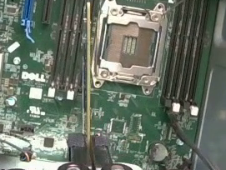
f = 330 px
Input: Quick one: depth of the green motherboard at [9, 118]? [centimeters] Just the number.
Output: 36.2
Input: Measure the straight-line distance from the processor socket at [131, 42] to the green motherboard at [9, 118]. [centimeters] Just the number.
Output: 16.0
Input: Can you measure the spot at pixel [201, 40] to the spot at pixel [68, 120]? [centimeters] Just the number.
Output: 17.3
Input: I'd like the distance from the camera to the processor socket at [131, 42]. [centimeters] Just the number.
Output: 36.7
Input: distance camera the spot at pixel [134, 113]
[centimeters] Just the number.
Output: 38.2
